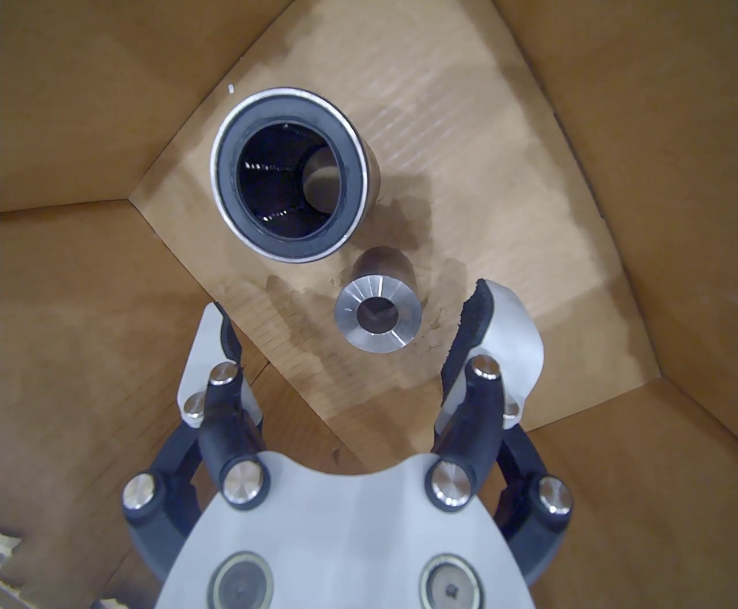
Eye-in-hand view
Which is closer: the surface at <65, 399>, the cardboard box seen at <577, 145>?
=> The closer one is the surface at <65, 399>.
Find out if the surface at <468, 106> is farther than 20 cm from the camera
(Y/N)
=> N
